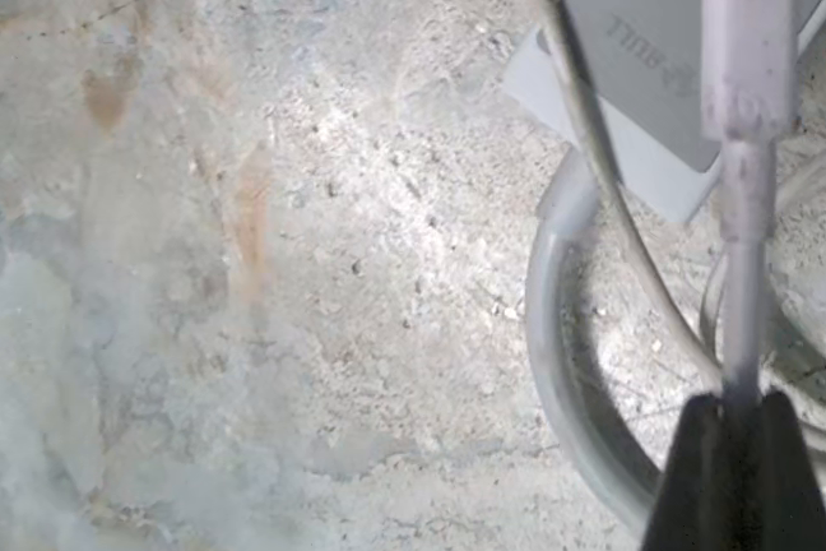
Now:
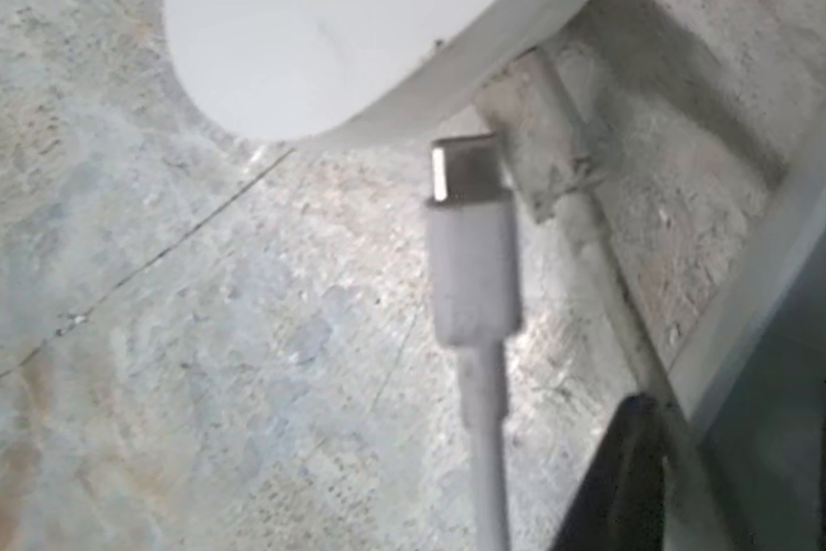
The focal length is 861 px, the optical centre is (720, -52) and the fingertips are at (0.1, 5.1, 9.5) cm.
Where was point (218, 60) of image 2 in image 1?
out of view
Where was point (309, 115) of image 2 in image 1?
out of view
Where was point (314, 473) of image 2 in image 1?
[323, 87]
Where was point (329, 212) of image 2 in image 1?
out of view
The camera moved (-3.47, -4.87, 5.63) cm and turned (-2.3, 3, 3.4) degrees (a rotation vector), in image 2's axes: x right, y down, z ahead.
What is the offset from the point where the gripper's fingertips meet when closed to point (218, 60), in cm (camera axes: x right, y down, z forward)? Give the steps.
Same point in image 1: out of view, so can't triangulate
Depth by eye: about 10.2 cm
Right of the camera = (x - centre x) * depth / focal length = (218 - 720) * 10.2 / 861 = -5.9 cm
Down from the camera = (y - centre y) * depth / focal length = (60 - (-52)) * 10.2 / 861 = 1.3 cm
Offset = (right, down, depth) - fingertips = (-5.9, 1.3, 10.2) - (0.1, 5.1, 9.5) = (-6.0, -3.8, 0.7) cm
Between the fingers? no
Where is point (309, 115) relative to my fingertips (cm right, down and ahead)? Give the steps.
Same point in image 1: out of view, so can't triangulate
Depth by eye: about 9.9 cm
Right of the camera = (x - centre x) * depth / focal length = (309 - 720) * 9.9 / 861 = -4.7 cm
Down from the camera = (y - centre y) * depth / focal length = (115 - (-52)) * 9.9 / 861 = 1.9 cm
Offset = (right, down, depth) - fingertips = (-4.7, 1.9, 9.9) - (0.1, 5.1, 9.5) = (-4.8, -3.2, 0.4) cm
Between the fingers? no
